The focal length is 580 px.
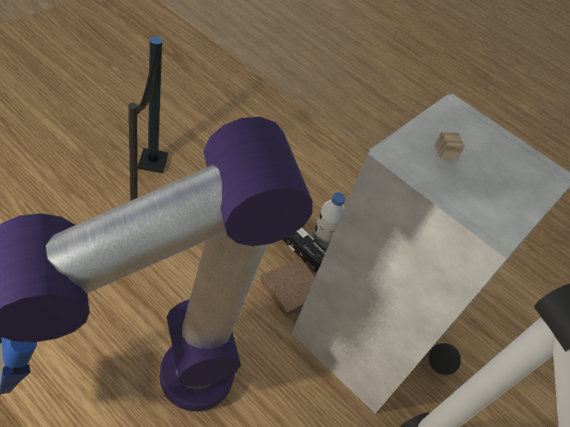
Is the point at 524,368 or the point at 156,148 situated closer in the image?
the point at 524,368

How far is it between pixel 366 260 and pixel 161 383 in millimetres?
468

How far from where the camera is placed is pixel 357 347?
3.594 ft

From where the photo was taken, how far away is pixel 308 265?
136.8cm

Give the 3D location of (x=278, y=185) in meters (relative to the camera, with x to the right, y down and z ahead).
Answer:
(-0.007, -0.032, 0.653)

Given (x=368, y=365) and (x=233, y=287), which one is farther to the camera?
(x=368, y=365)

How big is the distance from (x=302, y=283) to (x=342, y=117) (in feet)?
5.18

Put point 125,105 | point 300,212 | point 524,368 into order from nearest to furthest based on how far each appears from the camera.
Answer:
point 300,212
point 524,368
point 125,105

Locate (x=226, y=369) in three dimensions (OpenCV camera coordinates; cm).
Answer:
(-10.3, 27.2, 101.1)

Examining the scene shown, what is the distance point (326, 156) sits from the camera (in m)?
1.62

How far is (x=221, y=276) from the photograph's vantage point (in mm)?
810

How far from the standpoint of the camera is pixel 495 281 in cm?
145.1

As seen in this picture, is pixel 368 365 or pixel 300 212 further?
pixel 368 365

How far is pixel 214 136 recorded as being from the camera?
717 millimetres

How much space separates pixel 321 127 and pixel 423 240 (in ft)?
2.98

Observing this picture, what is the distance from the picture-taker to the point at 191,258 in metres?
1.32

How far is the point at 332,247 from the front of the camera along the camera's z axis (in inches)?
39.18

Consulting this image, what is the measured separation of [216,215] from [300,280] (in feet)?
2.14

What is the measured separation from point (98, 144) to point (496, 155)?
100.5 centimetres

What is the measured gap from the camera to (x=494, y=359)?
861 mm

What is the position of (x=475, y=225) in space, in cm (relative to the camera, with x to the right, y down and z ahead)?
(25.6, 1.5, 78.1)

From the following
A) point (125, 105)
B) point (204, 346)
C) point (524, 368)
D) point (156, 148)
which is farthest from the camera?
point (125, 105)

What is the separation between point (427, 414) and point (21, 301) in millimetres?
746
